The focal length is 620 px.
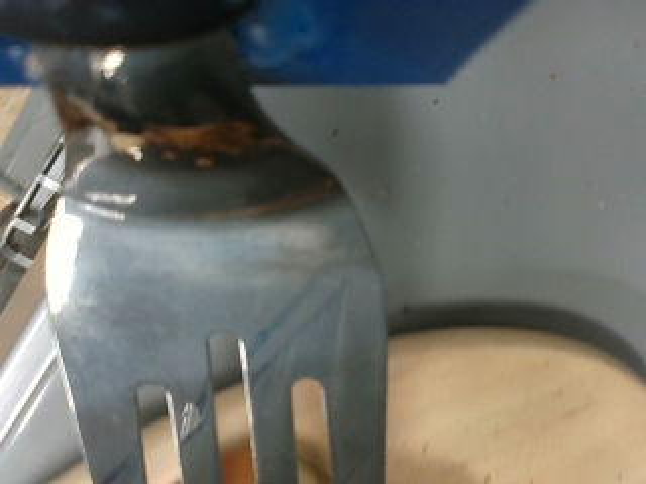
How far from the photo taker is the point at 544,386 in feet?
0.464

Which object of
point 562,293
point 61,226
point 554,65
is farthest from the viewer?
point 562,293

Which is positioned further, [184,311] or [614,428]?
[614,428]

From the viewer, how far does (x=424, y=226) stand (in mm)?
141

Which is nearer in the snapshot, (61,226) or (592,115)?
(61,226)

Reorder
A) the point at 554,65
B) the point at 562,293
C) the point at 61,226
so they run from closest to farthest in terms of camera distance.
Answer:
the point at 61,226 < the point at 554,65 < the point at 562,293

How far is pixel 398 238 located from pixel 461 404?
4.0 centimetres

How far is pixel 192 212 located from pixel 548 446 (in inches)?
4.34

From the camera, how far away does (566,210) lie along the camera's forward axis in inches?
5.67

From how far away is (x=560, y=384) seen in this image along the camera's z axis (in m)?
0.142

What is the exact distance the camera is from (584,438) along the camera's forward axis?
0.149m

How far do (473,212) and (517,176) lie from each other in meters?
0.013

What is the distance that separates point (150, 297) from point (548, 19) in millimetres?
97

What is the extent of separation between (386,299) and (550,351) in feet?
0.126

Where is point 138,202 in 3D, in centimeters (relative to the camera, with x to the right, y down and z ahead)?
(-2.5, -0.5, 8.1)

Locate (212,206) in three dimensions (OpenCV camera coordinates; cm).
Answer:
(-1.6, -0.4, 8.2)

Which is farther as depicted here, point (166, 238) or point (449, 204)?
point (449, 204)

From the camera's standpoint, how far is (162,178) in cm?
8.1

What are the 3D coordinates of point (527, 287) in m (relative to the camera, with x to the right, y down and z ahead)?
(0.047, 0.012, 0.151)

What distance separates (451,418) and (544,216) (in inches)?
2.02

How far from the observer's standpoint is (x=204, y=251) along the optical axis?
0.269 feet

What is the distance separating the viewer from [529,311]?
0.153 meters

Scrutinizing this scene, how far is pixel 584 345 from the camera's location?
0.145 metres
